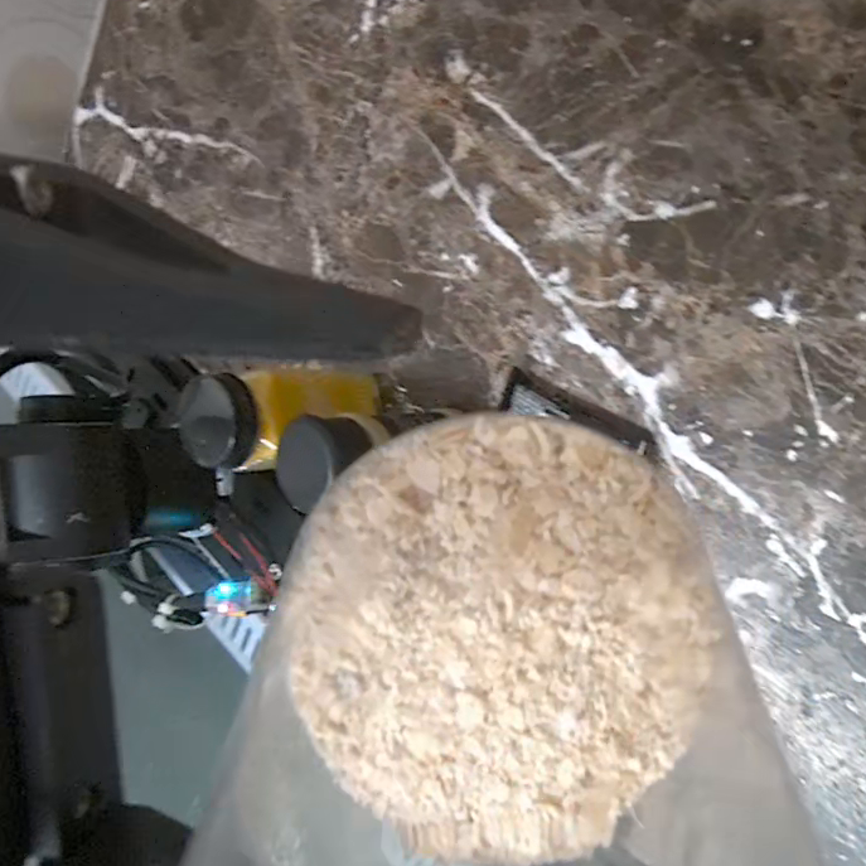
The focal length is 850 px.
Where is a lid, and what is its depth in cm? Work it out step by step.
Position in the image: (324, 444)
Edge pixels: (280, 487), (349, 416)
Size in the image = √((349 - 280)² + (487 - 416)²) = 99 px
Actual size ≈ 4.3 cm
Distance from the camera = focal length · actual size / size in the image = 850 · 4.3 / 99 = 36.9 cm
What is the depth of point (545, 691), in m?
0.126
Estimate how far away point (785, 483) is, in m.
0.369
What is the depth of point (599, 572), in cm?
12.7
